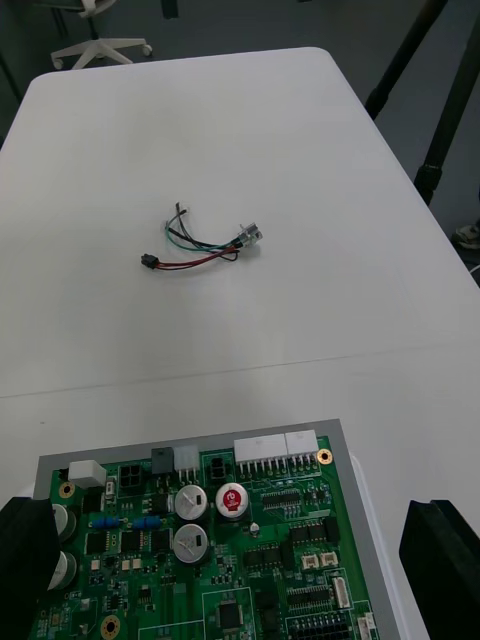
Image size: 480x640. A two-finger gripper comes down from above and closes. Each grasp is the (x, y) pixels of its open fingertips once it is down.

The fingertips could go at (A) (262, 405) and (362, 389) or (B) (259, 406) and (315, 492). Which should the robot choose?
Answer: B

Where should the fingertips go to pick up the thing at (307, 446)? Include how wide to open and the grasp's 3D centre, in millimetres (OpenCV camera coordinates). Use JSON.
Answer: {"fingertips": [[220, 444], [329, 440]], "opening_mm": 66, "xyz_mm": [25, 75, 241]}

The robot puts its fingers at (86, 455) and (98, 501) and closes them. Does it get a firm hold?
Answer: Yes

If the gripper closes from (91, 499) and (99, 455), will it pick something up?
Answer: Yes

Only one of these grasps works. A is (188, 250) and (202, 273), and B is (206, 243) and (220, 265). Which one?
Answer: B

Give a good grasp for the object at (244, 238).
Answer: [[211, 236], [222, 270]]

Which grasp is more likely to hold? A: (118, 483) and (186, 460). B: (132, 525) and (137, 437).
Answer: B

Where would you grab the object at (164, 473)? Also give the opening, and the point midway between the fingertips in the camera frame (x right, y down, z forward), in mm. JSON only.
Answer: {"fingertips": [[148, 431], [157, 517]], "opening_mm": 51, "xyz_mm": [-49, 90, 235]}

